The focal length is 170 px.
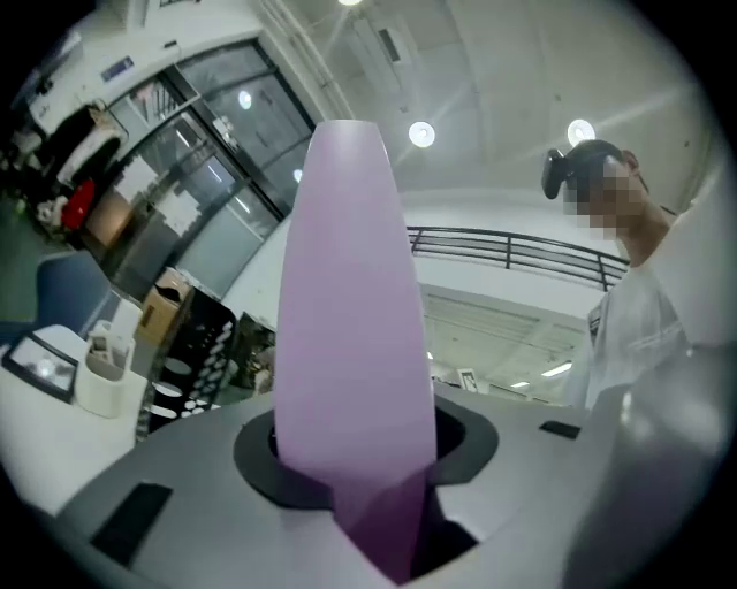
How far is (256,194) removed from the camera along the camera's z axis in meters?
2.430

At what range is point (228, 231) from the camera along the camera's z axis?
227.0cm

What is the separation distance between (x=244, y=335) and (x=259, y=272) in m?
1.181

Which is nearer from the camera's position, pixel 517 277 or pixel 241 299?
pixel 517 277

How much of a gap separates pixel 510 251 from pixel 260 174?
4.101 m

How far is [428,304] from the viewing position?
3154 mm

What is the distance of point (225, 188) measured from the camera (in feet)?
6.572

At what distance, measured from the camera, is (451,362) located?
5.571 m

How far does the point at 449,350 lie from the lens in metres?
4.687

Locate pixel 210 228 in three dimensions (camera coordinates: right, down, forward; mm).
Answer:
(-2318, -1016, 2035)

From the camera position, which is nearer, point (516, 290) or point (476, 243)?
point (516, 290)

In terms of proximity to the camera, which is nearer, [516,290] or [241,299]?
[516,290]

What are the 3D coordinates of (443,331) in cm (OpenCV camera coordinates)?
(197.1, 90.1, 391.2)

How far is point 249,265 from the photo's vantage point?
249.9cm

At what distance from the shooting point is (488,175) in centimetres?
268.7

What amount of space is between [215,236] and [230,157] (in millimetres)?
1296

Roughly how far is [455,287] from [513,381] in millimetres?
5101
